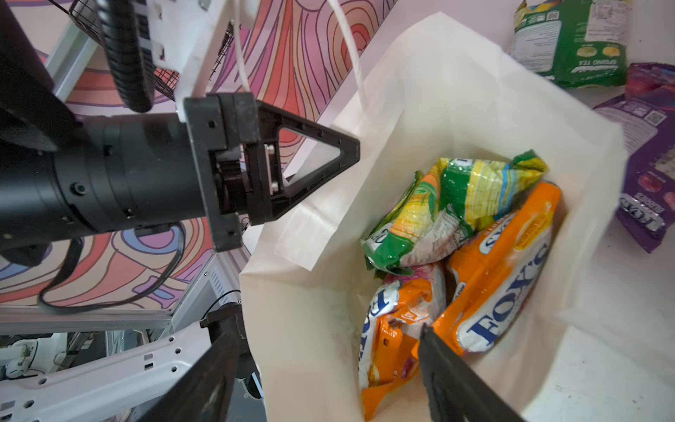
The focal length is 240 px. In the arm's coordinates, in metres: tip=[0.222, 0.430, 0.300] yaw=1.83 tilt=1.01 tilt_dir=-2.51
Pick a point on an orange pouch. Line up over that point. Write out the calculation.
Orange pouch: at (495, 266)
Where the gripper would land: (404, 338)
Gap right in the image ≈ 0.074 m
Gap up in the image ≈ 0.046 m
Image right, in the arm's axes = (cos(yaw), sin(yaw)) = (cos(1.83), sin(1.83)) = (-0.256, 0.967)
Image up, in the arm's axes = (-sin(yaw), cos(yaw)) = (-0.967, -0.256)
Move = gap right × image right + gap up × image up = 0.074 × (-0.256, 0.967) + 0.046 × (-0.967, -0.256) = (-0.063, 0.060) m
Target = tip + move = (0.222, 0.430) + (-0.063, 0.060) = (0.159, 0.490) m
Length of the move = √((-0.063)² + 0.060²) = 0.087 m
Already lined up (within 0.02 m)? 0.087 ≥ 0.02, so no
